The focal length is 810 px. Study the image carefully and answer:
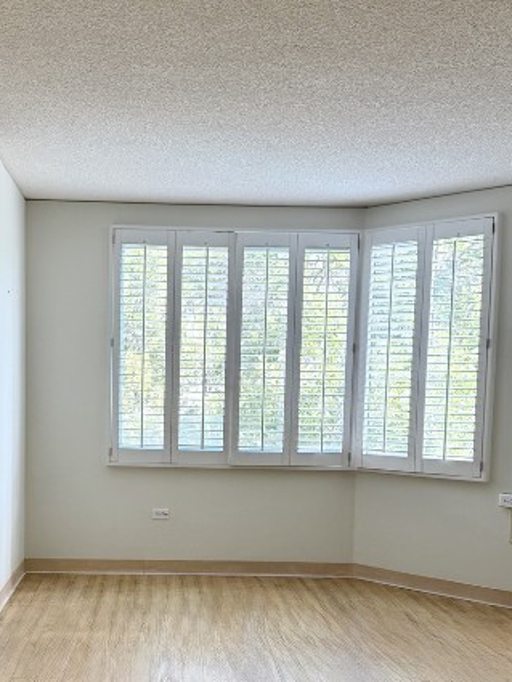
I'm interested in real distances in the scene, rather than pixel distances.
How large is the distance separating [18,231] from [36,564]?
7.85 ft

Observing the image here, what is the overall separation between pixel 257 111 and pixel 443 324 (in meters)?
2.29

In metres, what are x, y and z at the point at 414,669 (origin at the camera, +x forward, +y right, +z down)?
(4.01, 0.80, 1.66)

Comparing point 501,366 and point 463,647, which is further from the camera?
point 501,366

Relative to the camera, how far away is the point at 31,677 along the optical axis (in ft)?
11.8

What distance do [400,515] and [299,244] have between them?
2.08m

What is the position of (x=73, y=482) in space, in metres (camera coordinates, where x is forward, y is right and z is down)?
(5.81, -1.35, 1.04)

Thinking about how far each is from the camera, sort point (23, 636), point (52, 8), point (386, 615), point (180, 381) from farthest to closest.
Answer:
point (180, 381), point (386, 615), point (23, 636), point (52, 8)

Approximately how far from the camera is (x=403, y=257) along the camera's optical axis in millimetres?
5837

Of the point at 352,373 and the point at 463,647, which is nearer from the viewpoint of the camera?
the point at 463,647

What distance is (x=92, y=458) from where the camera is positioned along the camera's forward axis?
584cm

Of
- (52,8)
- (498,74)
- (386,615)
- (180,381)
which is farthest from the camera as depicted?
(180,381)

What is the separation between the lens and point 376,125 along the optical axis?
13.8 feet

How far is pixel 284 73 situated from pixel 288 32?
0.38 meters

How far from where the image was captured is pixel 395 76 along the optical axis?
11.6 feet

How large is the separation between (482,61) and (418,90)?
1.18 feet

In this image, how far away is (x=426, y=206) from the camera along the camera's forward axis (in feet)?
19.1

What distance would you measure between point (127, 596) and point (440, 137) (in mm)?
3348

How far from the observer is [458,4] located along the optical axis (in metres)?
2.89

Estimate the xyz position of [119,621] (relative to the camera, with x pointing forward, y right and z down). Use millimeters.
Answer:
(4615, -807, 1669)

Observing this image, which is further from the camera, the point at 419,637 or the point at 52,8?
the point at 419,637

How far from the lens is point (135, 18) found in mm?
2943

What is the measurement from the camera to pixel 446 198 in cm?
574
